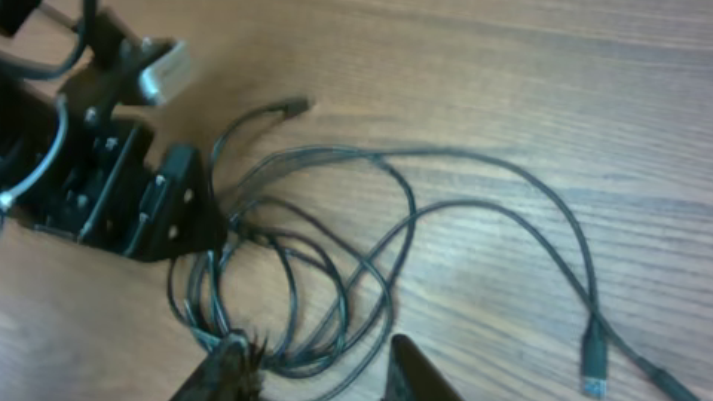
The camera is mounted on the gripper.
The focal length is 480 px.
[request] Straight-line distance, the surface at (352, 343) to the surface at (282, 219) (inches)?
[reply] Approx. 4.5 inches.
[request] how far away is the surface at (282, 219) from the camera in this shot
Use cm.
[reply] Approx. 39.9 centimetres.
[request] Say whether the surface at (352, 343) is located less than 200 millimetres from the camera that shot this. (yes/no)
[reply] No.
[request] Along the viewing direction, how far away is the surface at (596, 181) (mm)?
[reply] Approx. 346 millimetres.
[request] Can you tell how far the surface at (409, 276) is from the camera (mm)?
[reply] Approx. 366 millimetres.
